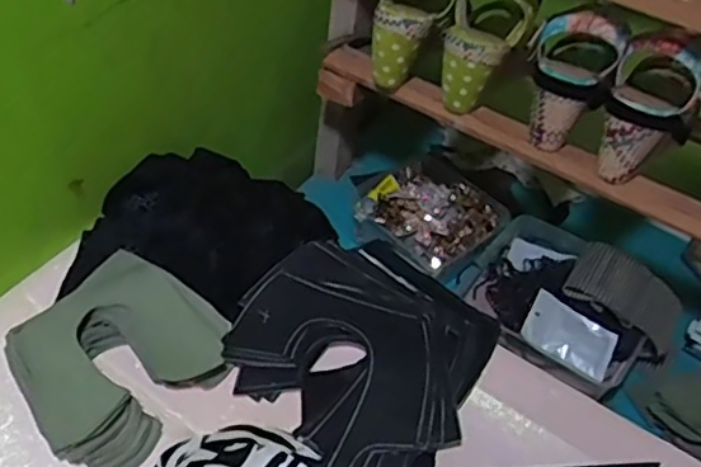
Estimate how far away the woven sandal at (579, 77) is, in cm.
70.9
